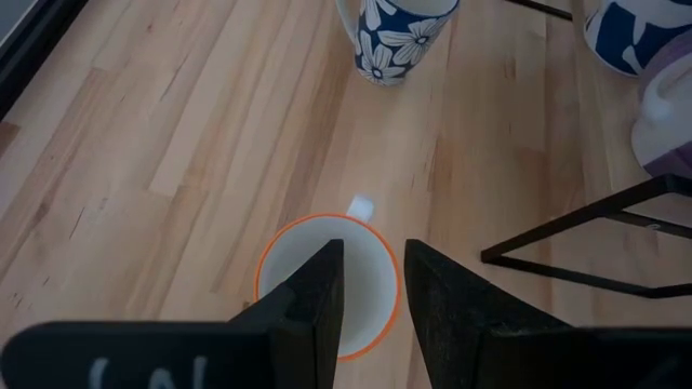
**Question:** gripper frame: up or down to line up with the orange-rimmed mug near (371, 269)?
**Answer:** down

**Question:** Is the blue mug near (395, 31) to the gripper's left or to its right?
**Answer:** right

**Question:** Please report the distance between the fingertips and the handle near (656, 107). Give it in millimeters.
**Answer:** 202

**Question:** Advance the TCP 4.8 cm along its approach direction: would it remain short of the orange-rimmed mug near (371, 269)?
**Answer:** Yes.

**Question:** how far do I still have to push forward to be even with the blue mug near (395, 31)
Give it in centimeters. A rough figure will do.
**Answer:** 25

